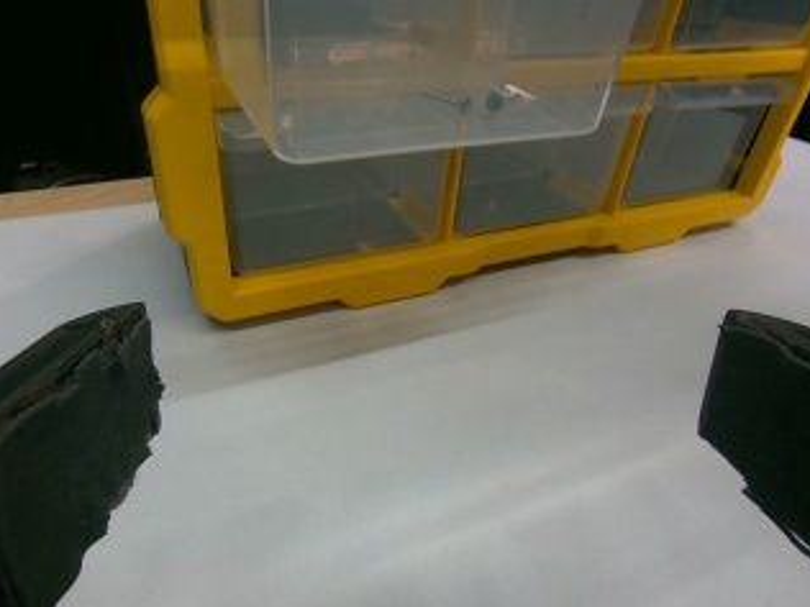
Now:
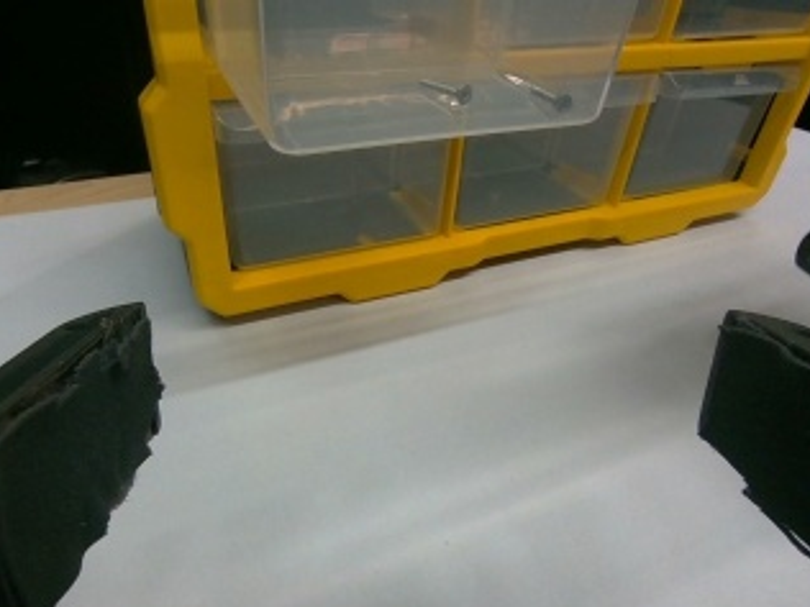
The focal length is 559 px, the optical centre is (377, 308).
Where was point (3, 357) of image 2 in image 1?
[3, 361]
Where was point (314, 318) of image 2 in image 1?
[313, 324]
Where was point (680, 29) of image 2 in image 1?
[677, 40]
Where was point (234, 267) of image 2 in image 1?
[235, 273]
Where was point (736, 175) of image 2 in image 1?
[731, 184]
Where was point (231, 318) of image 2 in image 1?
[232, 324]
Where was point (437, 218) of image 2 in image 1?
[435, 226]
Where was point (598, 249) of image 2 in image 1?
[595, 257]
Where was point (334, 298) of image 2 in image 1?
[334, 304]
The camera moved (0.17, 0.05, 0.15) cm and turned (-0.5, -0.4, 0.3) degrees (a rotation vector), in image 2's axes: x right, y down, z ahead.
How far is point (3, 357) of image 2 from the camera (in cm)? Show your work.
Same point in image 1: (3, 361)
Lens distortion: small
With the camera's turn undone = (3, 361) rotated by (0.5, 0.4, -0.3) degrees = (9, 358)
Shift in x = 9 - 3 = 6 px, too small to triangulate
Depth ≈ 25.2 cm
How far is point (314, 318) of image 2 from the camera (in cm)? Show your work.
Same point in image 1: (313, 324)
Lens distortion: small
With the camera's turn undone = (313, 324) rotated by (0.5, 0.4, -0.3) degrees = (317, 319)
Shift in x = 317 - 314 = 3 px, too small to triangulate
Depth ≈ 28.5 cm
